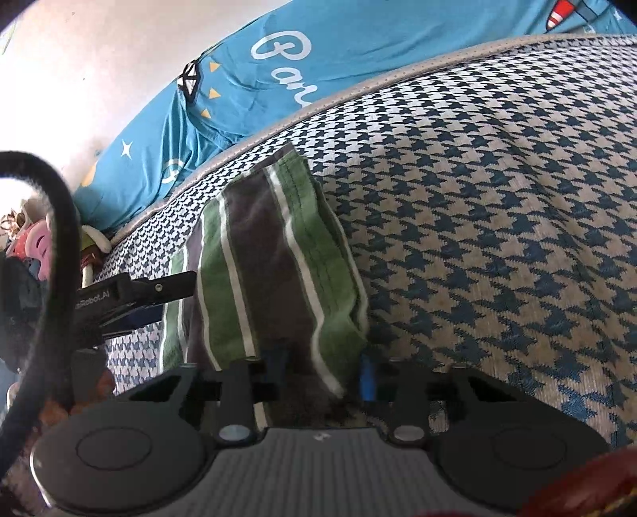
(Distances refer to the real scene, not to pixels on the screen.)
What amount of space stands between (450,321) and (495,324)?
23mm

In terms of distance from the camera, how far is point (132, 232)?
52.9 cm

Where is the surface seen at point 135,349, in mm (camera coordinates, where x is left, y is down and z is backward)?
(221, 88, -299)

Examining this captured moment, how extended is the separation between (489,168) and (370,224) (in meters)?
0.10

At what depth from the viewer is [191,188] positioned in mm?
442

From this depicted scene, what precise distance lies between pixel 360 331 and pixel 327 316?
0.72 inches

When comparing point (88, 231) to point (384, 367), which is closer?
point (384, 367)

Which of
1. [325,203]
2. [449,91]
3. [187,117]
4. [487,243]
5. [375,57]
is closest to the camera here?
[487,243]

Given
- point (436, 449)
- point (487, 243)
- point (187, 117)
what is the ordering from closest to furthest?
point (436, 449) < point (487, 243) < point (187, 117)

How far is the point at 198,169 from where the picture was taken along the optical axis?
1.463ft

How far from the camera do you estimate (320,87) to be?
1.144 ft

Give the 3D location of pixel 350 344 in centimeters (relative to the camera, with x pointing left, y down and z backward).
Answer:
(-1.4, 3.3, -13.8)

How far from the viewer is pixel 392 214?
199mm

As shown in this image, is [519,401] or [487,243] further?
[487,243]

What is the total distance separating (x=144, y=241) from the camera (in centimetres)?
44.3

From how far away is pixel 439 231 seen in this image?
0.17 meters

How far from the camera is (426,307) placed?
0.15 meters

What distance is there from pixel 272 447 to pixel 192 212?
1.266 ft

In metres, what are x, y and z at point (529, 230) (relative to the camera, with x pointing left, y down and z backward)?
(-0.117, -0.026, -0.137)

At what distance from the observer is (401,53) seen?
29.7cm

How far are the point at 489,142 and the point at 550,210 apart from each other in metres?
0.08

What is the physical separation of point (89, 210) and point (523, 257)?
79.9 cm

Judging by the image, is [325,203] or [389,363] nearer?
[389,363]
